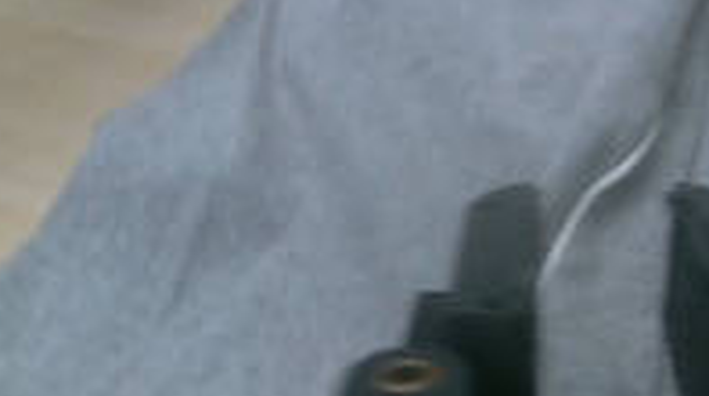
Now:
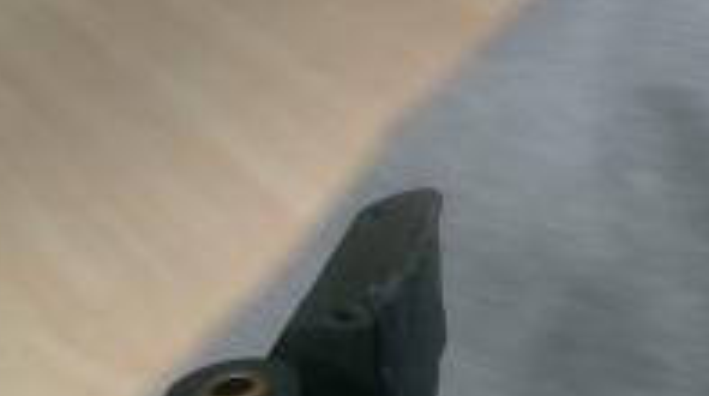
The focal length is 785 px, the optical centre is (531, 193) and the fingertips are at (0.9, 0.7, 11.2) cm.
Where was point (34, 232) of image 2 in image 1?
out of view
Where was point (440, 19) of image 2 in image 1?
[133, 64]
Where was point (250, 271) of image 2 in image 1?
out of view
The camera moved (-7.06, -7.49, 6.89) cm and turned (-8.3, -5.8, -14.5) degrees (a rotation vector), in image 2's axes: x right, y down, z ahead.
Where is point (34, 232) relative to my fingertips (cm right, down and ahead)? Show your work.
Match in image 1: out of view, so can't triangulate
Depth ≈ 21.0 cm
Right of the camera = (x − centre x) × depth / focal length = (34 − 531) × 21.0 / 785 = -13.3 cm
Down from the camera = (y − centre y) × depth / focal length = (232 − 193) × 21.0 / 785 = 1.0 cm
Offset = (right, down, depth) − fingertips = (-13.3, 1.0, 21.0) − (0.9, 0.7, 11.2) = (-14.2, 0.3, 9.8) cm
Would the fingertips close on that exact spot? no
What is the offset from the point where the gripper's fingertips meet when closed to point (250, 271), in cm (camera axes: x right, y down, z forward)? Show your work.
Match in image 1: out of view, so can't triangulate
Depth ≈ 19.3 cm
Right of the camera = (x − centre x) × depth / focal length = (250 − 531) × 19.3 / 785 = -6.9 cm
Down from the camera = (y − centre y) × depth / focal length = (271 − 193) × 19.3 / 785 = 1.9 cm
Offset = (right, down, depth) − fingertips = (-6.9, 1.9, 19.3) − (0.9, 0.7, 11.2) = (-7.8, 1.2, 8.1) cm
Would the fingertips close on that exact spot? no
